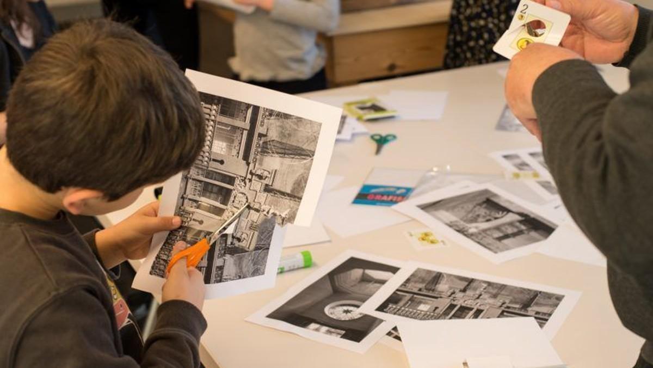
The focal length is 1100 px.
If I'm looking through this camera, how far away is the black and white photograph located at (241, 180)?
Depth: 1.31 m.

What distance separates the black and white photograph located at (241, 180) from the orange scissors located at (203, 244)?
Best guess: 0.09 m.

